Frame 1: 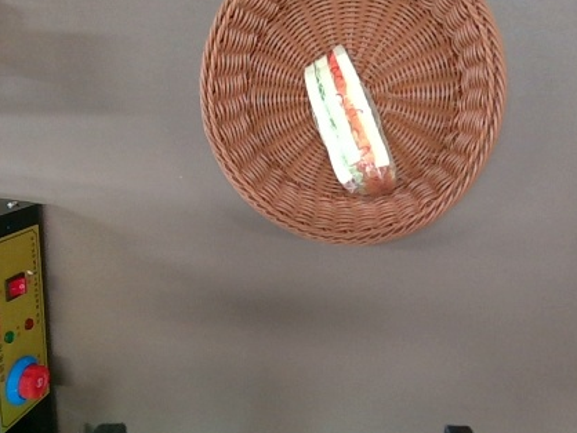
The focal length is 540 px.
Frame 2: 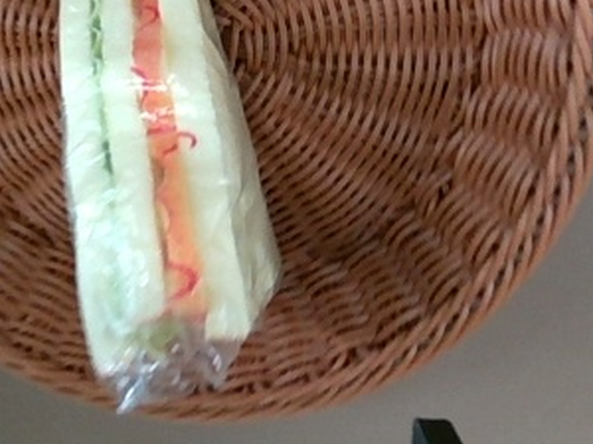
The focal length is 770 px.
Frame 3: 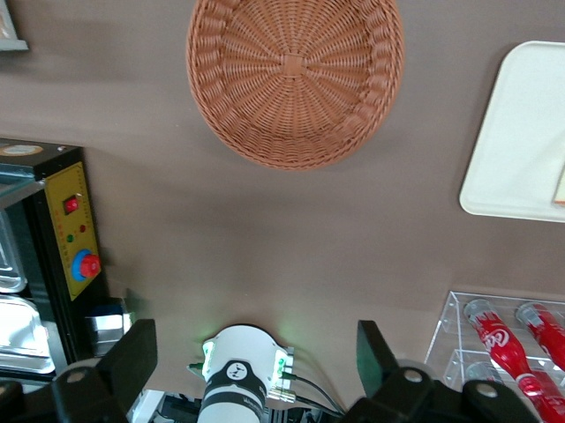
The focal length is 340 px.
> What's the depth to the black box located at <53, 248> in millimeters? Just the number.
543
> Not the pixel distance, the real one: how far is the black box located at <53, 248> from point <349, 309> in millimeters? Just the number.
546
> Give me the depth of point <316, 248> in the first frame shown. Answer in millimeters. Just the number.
617
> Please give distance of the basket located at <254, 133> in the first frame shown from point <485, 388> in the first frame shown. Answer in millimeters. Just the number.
404
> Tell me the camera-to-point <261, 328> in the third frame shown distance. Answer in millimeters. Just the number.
751
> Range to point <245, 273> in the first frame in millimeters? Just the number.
640
